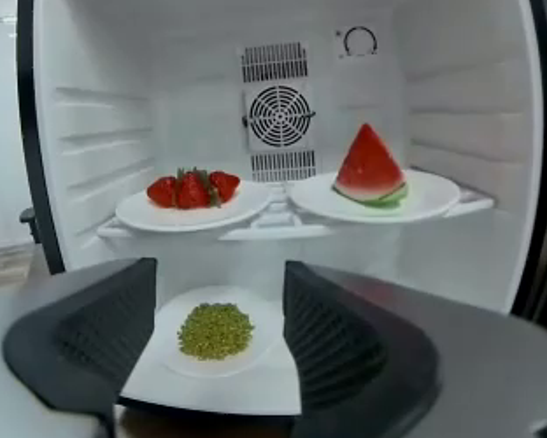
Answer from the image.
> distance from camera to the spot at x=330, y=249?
Roughly 41.8 cm
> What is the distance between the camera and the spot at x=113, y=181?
Roughly 23.6 cm
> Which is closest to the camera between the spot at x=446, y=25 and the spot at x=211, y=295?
The spot at x=446, y=25
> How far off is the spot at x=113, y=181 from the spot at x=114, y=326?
Roughly 20.8 cm
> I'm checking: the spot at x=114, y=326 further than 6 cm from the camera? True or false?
True
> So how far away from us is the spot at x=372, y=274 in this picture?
Roughly 42.9 cm
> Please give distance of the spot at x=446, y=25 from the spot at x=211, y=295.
Roughly 46.0 cm
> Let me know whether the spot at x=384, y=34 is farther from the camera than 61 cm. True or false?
False
